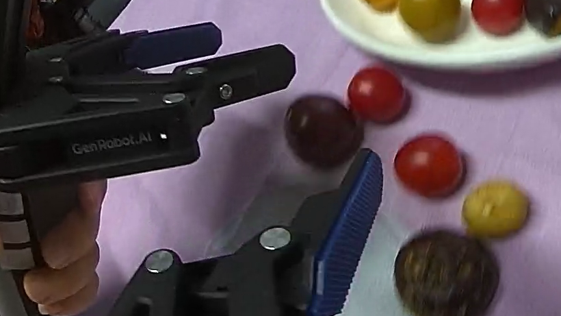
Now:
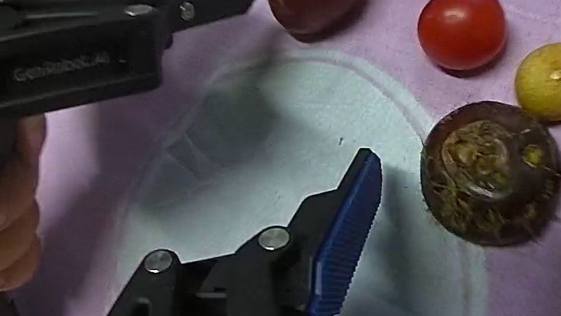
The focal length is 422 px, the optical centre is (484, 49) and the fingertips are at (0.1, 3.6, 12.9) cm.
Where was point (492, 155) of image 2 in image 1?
[436, 271]
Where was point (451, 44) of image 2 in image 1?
[418, 180]
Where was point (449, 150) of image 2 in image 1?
[409, 265]
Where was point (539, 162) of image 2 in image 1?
[470, 276]
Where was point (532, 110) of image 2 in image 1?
[474, 232]
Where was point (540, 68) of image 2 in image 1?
[476, 204]
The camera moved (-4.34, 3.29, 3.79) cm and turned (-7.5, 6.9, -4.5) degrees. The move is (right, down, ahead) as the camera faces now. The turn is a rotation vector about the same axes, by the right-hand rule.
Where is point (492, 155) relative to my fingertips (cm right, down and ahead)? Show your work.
Match in image 1: (436, 271)
Lens distortion: large, but it has little effect on this depth
Corrected for the turn = (436, 271) rotated by (7.5, -6.9, 4.5) degrees = (373, 203)
Shift in x = 373 - 492 = -119 px
Pixels from centre = 373 - 484 = -111 px
Depth = (focal length × move right - pixels from centre × move ahead) / shift = (422 × (-4.34) - (-111) × 3.79) / (-119) = (-1831.48 - (-420.69)) / (-119) = -1410.79 / (-119) = 11.9 cm
Right of the camera = (x - centre x) × depth / focal length = (492 - 484) × 11.9 / 422 = 0.2 cm
Down from the camera = (y - centre y) × depth / focal length = (155 - 49) × 11.9 / 422 = 3.0 cm
Offset = (right, down, depth) - fingertips = (0.2, 3.0, 11.9) - (0.1, 3.6, 12.9) = (0.1, -0.6, -1.0) cm
Is that point where the fingertips would close? yes
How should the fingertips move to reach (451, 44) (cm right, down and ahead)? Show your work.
Match in image 1: (418, 180)
Lens distortion: small
Corrected for the turn = (418, 180) rotated by (7.5, -6.9, 4.5) degrees = (360, 117)
Shift in x = 360 - 451 = -91 px
Pixels from centre = 360 - 484 = -124 px
Depth = (focal length × move right - pixels from centre × move ahead) / shift = (422 × (-4.34) - (-124) × 3.79) / (-91) = (-1831.48 - (-469.96)) / (-91) = -1361.52 / (-91) = 15.0 cm
Right of the camera = (x - centre x) × depth / focal length = (451 - 484) × 15.0 / 422 = -1.2 cm
Down from the camera = (y - centre y) × depth / focal length = (44 - 49) × 15.0 / 422 = -0.2 cm
Offset = (right, down, depth) - fingertips = (-1.2, -0.2, 15.0) - (0.1, 3.6, 12.9) = (-1.3, -3.8, 2.1) cm
Is that point where the fingertips would close? no
